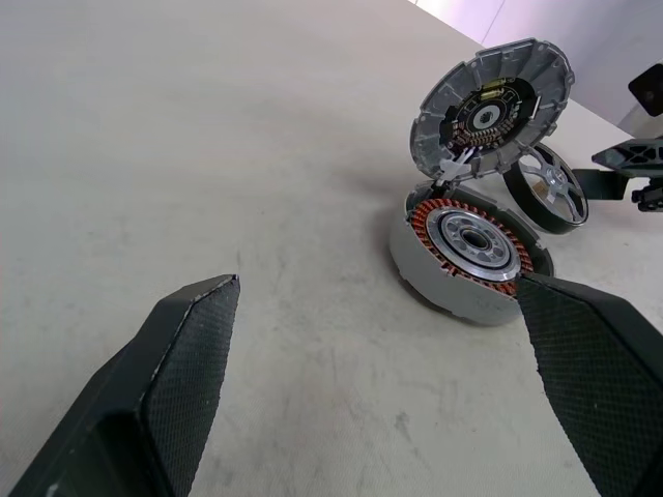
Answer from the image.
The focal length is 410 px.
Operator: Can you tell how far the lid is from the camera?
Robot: 21.3 cm
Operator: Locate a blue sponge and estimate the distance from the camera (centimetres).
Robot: No blue sponge in this image
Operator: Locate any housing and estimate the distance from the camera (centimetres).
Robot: x=466, y=254, 20.7 cm
